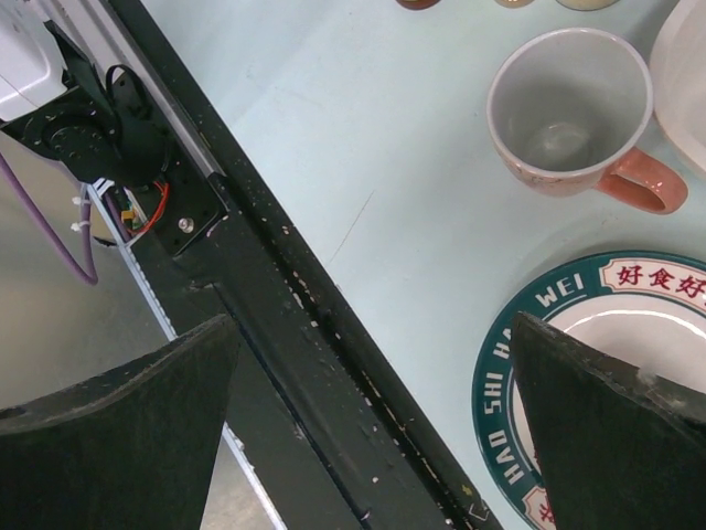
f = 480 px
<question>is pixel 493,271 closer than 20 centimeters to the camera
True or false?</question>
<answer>false</answer>
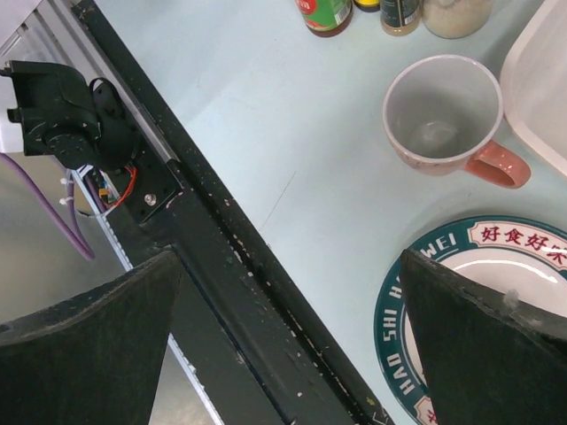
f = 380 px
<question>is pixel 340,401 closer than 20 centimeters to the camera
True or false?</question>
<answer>false</answer>
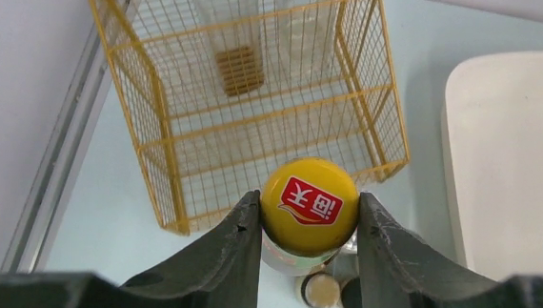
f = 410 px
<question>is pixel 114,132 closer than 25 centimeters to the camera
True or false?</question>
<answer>false</answer>
